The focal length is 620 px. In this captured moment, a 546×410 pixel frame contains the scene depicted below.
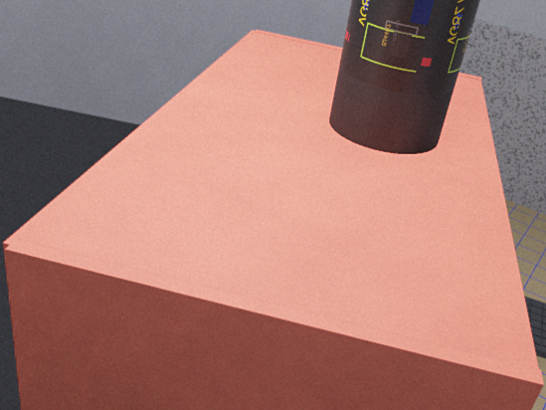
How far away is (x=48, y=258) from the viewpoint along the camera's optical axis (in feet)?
0.826

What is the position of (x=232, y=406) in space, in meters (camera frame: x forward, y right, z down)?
(0.267, -0.018, 0.087)

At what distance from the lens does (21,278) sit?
259mm

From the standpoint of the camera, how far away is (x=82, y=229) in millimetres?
273

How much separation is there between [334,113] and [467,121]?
118mm

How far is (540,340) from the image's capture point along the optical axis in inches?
35.75

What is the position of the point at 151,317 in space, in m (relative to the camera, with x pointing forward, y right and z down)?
(0.253, -0.049, 0.046)

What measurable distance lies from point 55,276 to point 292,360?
102mm

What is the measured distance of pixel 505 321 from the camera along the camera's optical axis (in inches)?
10.02

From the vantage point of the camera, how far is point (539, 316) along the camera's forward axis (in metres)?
0.954

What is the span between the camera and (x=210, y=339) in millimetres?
251

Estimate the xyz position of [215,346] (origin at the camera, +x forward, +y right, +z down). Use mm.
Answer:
(253, -23, 58)

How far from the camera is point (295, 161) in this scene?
14.15 inches

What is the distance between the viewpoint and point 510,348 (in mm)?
240
